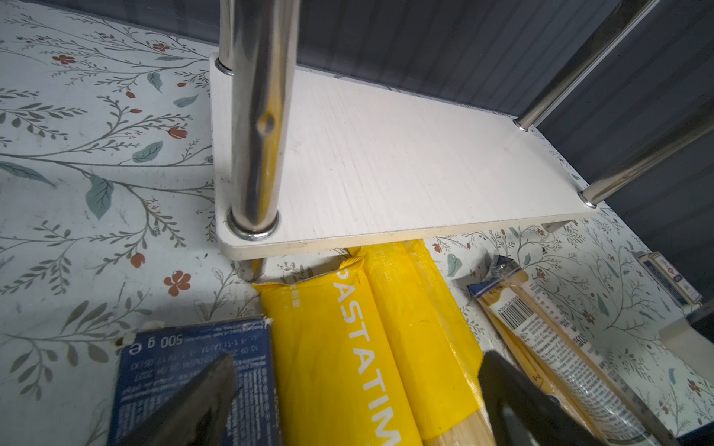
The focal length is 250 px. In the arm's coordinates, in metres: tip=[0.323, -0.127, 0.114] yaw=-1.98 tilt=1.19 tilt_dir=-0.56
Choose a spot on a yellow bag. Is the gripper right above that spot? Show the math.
Yellow bag: pixel (328, 348)
Spot straight below the gripper: (314, 393)
Gap right in the image ≈ 0.007 m
Gap up in the image ≈ 0.024 m
Image right, in the arm's axes = (cos(yaw), sin(yaw)) = (cos(-1.98), sin(-1.98)) = (-0.398, -0.917)
Image up, in the arm's axes = (-sin(yaw), cos(yaw)) = (0.917, -0.398)
Move = gap right × image right + gap up × image up = 0.007 × (-0.398, -0.917) + 0.024 × (0.917, -0.398) = (0.019, -0.016) m
Target = tip + move = (0.323, -0.127) + (0.019, -0.016) = (0.342, -0.143) m
Length of the move = √(0.019² + (-0.016)²) = 0.025 m
Lined up (within 0.02 m)? 0.025 ≥ 0.02, so no
